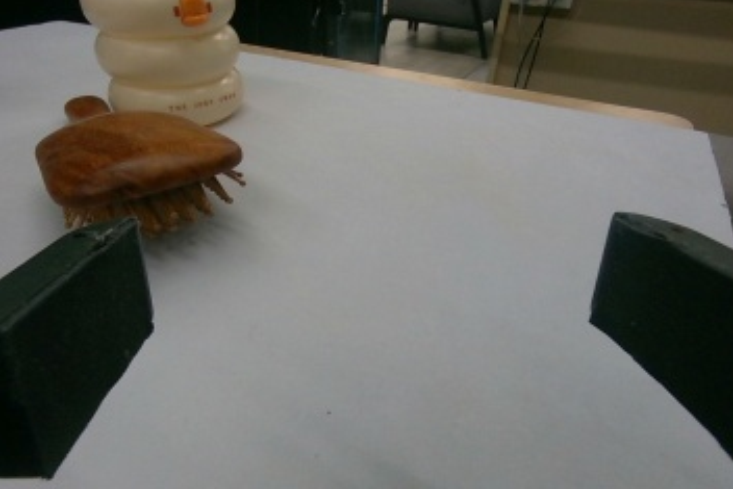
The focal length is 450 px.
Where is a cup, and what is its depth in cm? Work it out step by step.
Position in the image: (169, 55)
Edges: (96, 57), (236, 57)
Size in pixels = 236 − 96 = 140 px
True size ≈ 9.6 cm
Distance = focal length × true size ÷ size in pixels = 450 × 9.6 ÷ 140 = 30.9 cm
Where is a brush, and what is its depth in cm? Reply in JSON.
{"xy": [140, 161], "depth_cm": 18.7}
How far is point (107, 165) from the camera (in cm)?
18.3
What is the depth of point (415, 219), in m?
0.245
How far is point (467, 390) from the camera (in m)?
0.157
